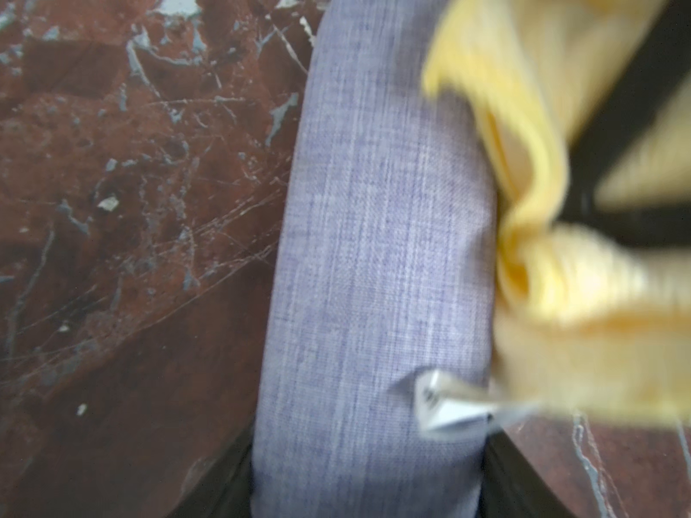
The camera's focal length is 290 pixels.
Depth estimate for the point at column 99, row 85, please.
About 4.4 in from the camera.
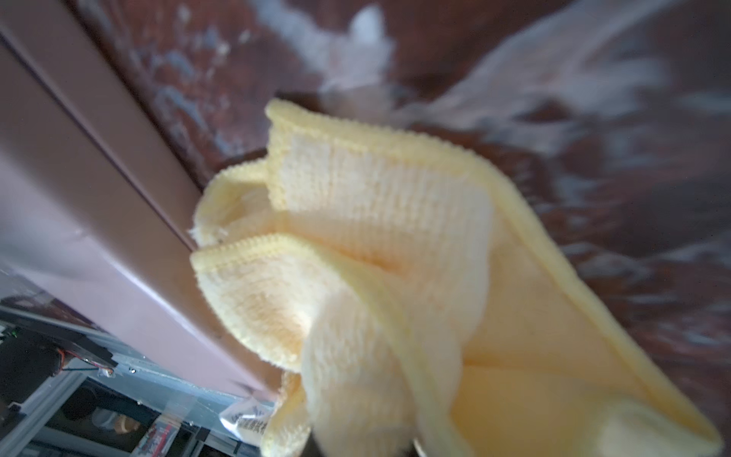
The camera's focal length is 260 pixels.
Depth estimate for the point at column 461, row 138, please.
About 2.0 in from the camera.
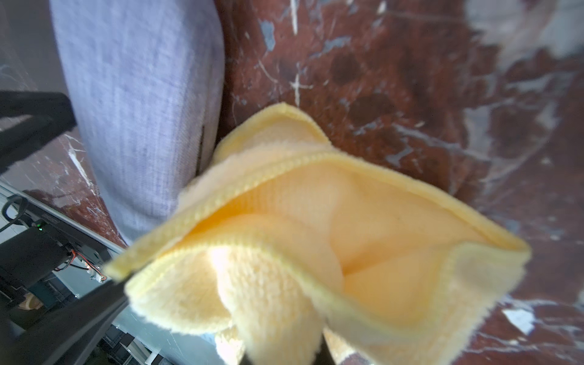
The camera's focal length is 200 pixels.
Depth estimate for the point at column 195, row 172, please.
About 3.5 in from the camera.
